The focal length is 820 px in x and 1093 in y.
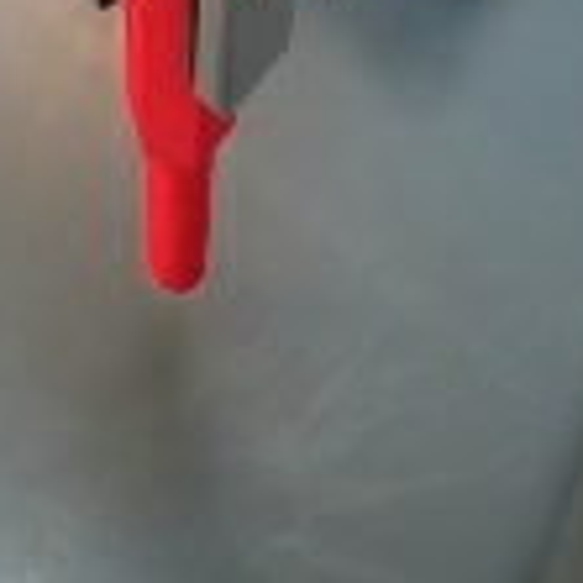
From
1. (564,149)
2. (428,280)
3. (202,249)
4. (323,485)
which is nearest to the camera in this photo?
(202,249)

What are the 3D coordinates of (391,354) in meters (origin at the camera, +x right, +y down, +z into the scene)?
(0.026, 0.012, 0.229)

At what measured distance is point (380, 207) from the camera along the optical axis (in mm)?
246

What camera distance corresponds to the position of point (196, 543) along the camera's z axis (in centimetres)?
20.2

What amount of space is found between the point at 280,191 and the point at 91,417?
0.075m

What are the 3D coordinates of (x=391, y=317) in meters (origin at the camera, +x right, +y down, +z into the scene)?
(0.026, 0.005, 0.233)

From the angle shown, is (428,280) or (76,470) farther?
(428,280)

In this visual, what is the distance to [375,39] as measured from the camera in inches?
10.63

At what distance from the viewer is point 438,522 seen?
8.45 inches

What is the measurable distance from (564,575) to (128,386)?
0.106 meters

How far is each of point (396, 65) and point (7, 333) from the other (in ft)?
0.449

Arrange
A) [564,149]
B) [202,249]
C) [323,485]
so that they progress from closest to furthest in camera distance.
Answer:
[202,249]
[323,485]
[564,149]

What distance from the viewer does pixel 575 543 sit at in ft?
0.673

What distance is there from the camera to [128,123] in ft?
0.799

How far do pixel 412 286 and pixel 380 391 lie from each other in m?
0.027

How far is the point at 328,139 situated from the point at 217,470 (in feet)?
0.280

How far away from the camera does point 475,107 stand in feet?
0.870

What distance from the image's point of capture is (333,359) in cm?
22.6

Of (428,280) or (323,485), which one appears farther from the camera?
(428,280)

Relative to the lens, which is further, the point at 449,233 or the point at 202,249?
the point at 449,233

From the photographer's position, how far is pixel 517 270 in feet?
0.804

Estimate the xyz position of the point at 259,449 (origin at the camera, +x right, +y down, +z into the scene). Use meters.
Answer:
(-0.009, 0.030, 0.213)
